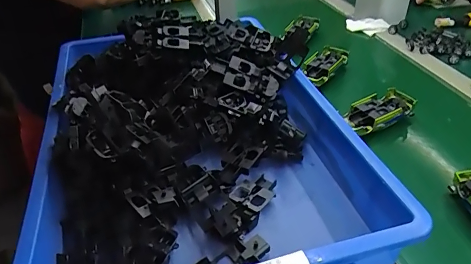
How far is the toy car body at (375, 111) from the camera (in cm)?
59.1
